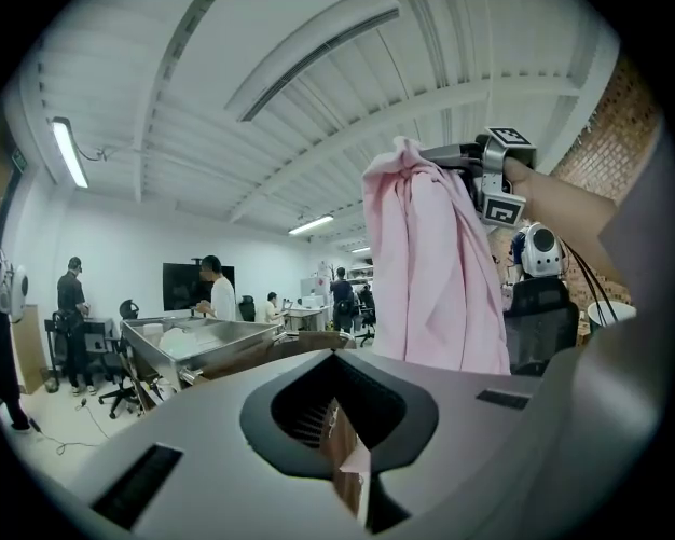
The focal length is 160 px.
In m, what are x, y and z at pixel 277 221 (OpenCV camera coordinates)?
(-1.488, -1.208, 3.800)

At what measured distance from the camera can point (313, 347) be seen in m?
0.59

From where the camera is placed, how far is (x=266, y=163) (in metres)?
1.88

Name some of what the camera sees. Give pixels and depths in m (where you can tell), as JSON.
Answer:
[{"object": "cart", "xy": [305, 342], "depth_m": 0.601}, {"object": "garment", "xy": [434, 263]}]

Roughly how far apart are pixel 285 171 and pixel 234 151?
2.375ft

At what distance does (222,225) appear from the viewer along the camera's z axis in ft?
9.62

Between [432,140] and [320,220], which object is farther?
[320,220]

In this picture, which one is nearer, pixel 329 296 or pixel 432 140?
pixel 432 140

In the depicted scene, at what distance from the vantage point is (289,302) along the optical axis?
3808mm

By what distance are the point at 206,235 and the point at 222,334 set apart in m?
2.95

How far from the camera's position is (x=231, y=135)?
1.29 metres

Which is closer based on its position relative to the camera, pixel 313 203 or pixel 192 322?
pixel 192 322

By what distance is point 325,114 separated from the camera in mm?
1275

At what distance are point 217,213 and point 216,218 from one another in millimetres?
104

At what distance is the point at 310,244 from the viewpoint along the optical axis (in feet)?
15.19

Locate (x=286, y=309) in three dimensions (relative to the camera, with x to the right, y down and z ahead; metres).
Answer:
(-1.133, 0.891, 3.462)

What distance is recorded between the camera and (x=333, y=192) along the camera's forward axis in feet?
9.27

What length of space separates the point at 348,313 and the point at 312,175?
2.40m
